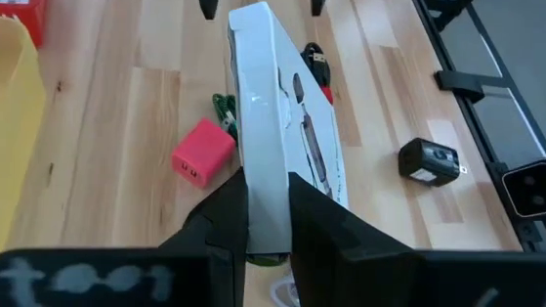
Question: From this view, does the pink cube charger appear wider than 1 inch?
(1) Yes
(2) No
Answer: (1)

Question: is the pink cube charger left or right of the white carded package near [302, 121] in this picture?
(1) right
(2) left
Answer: (2)

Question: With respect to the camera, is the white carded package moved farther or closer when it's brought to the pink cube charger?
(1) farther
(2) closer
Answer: (1)

